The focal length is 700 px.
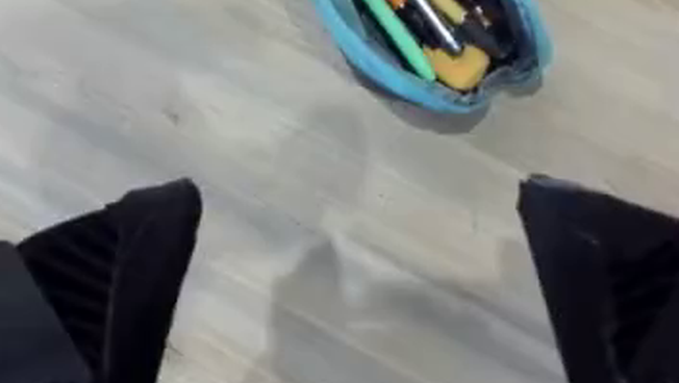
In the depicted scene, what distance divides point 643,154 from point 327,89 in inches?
8.07

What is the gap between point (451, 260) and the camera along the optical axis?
440 mm

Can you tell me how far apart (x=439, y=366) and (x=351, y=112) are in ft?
0.547

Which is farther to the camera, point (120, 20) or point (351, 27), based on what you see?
point (120, 20)

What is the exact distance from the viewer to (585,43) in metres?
0.449

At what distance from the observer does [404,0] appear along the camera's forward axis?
0.418m

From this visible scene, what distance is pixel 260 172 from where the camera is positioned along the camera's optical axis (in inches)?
17.62

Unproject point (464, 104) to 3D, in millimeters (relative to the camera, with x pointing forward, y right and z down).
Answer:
(406, 73, -51)

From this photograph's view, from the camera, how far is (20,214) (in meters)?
0.450

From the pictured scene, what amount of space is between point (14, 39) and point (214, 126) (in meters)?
0.144

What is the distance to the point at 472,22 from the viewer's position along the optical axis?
410 mm

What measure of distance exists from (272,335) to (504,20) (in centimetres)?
23.6

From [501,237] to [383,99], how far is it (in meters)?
0.115

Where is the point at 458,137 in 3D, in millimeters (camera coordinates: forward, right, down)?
(446, 76, -35)

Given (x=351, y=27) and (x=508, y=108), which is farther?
(x=508, y=108)

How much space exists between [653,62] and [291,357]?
0.973 feet

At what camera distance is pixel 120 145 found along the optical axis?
17.75 inches

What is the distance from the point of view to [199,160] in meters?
0.449

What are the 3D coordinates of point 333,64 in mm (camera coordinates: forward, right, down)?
(452, -4, -82)

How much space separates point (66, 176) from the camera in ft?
1.476
